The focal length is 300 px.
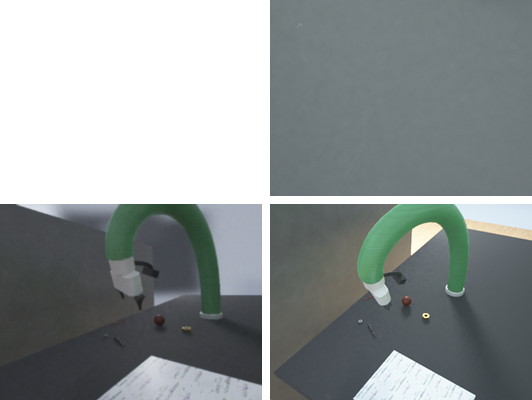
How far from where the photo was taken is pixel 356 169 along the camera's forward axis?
0.735 feet

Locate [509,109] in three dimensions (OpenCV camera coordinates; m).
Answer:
(0.068, 0.007, 0.185)

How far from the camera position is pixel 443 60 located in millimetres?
191

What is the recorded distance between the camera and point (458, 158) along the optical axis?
20.0 cm

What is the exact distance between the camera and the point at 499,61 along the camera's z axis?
7.14 inches

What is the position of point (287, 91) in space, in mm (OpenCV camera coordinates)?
(-85, -5, 227)

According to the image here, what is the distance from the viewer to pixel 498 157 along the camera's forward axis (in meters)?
0.192

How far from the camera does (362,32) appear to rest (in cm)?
20.2

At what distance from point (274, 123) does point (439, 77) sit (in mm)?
135

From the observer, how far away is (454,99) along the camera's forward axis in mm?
193

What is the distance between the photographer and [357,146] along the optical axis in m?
0.220

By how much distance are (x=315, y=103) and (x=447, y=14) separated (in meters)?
0.114

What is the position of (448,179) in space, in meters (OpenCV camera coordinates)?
(0.033, 0.056, 0.205)

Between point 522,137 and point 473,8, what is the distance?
8.5 centimetres

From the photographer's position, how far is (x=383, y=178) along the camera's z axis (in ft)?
0.719
